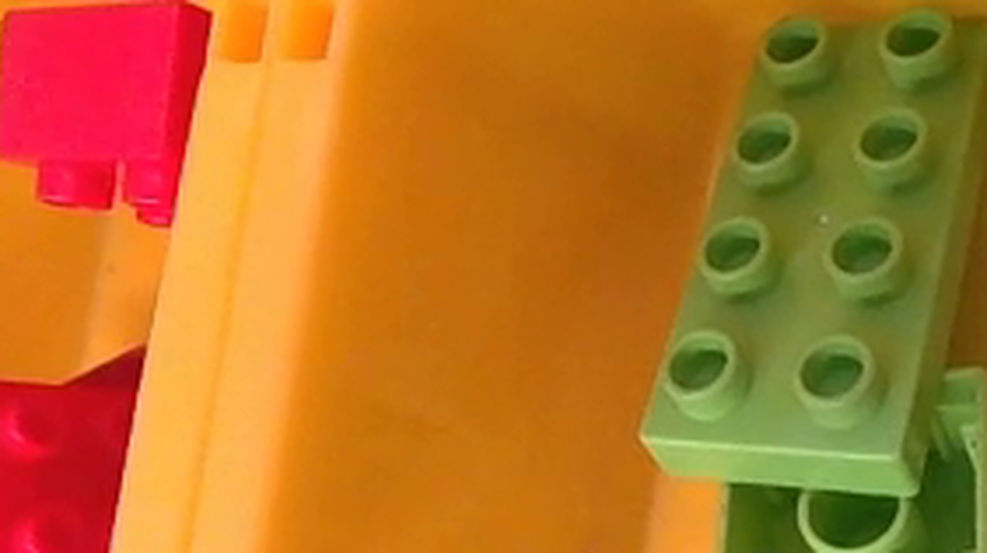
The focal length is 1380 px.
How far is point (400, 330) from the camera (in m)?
0.148
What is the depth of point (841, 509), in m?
0.160
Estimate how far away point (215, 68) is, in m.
0.139
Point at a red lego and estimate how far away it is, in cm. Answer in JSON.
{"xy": [96, 78], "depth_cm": 16.7}
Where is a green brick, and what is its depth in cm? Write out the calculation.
Position in the image: (803, 358)
Edge pixels: (708, 222), (958, 275)
Size in pixels = sqrt((958 - 708)**2 + (275 - 222)**2) = 256 px
Real size ~ 3.1 cm
Distance from the camera = focal length * real size / size in pixels = 1380 * 3.1 / 256 = 16.7 cm
